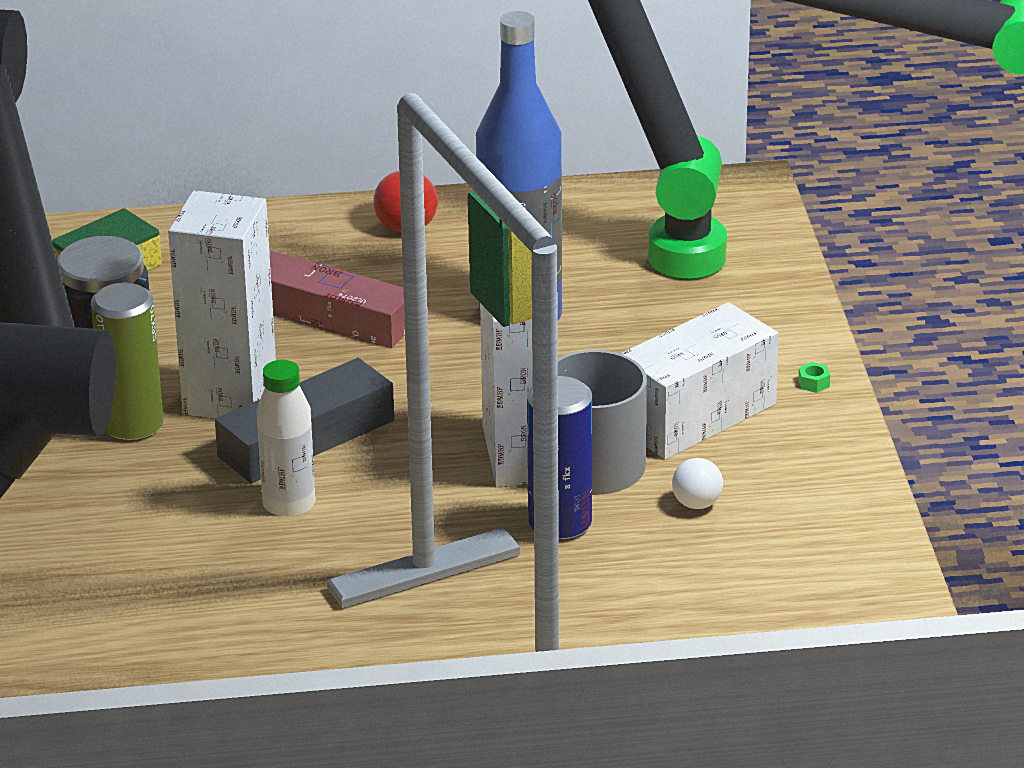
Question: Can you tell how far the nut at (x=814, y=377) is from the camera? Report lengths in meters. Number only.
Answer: 3.00

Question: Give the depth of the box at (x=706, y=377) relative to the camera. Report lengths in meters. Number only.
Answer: 2.91

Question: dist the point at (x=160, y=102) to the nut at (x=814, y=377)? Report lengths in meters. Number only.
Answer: 0.86

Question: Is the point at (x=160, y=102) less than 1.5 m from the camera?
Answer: no

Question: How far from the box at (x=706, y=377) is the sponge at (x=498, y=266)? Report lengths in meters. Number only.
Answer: 0.49

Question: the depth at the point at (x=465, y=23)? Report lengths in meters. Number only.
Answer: 3.51

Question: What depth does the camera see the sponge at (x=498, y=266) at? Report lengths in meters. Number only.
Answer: 2.46

